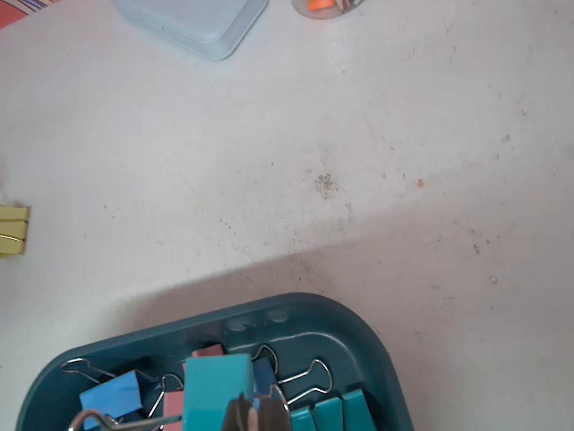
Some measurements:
Pick the farther one: the point at (449, 419) or the point at (375, 249).
the point at (375, 249)
Pick the farther one: the point at (340, 317) or the point at (4, 4).
the point at (4, 4)
Pick the farther one: the point at (450, 198) or the point at (435, 421).
the point at (450, 198)
